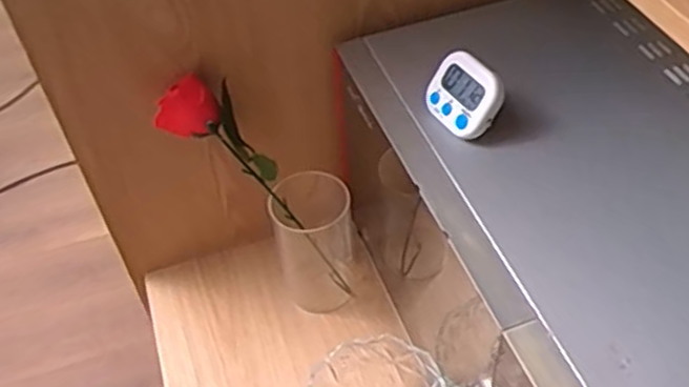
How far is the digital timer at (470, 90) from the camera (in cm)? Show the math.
Endpoints: (435, 72), (495, 118)
Physical size ≈ 6.3 cm
Size in the image = √((495 - 435)² + (118 - 72)²) = 76 px
Focal length ≈ 720 px
Distance from the camera = focal length · physical size / size in the image = 720 · 6.3 / 76 = 59.7 cm
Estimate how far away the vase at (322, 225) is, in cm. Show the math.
Endpoints: (299, 171), (335, 310)
Physical size ≈ 16.0 cm
Size in the image = √((335 - 299)² + (310 - 171)²) = 144 px
Distance from the camera = focal length · physical size / size in the image = 720 · 16.0 / 144 = 80.0 cm
